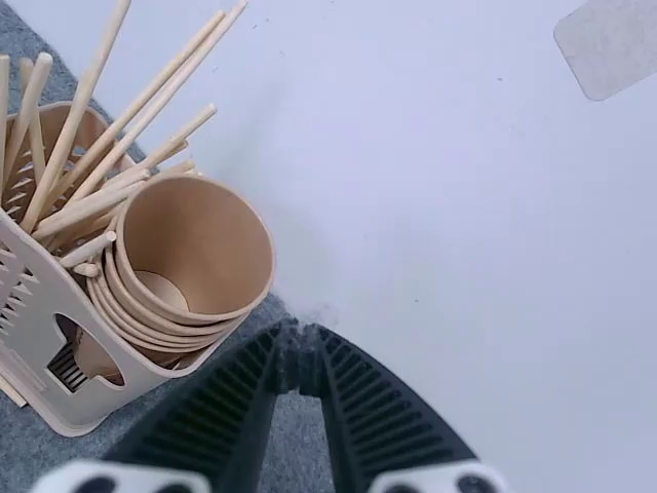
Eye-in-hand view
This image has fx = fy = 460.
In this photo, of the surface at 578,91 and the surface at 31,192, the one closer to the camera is the surface at 31,192.
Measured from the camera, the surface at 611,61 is twenty-nine centimetres away.
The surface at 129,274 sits eighteen centimetres from the camera.
